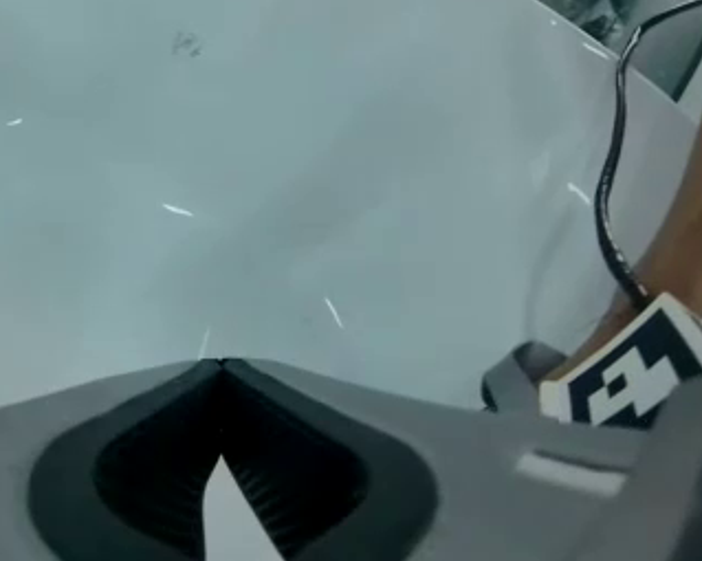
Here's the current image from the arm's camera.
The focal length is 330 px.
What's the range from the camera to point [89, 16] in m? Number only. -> 0.242
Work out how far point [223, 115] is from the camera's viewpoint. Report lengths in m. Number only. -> 0.339
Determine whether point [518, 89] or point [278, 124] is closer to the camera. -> point [518, 89]
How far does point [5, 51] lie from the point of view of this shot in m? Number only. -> 0.221
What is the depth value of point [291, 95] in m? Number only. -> 0.323
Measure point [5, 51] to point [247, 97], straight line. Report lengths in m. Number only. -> 0.390
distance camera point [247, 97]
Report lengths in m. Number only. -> 0.326
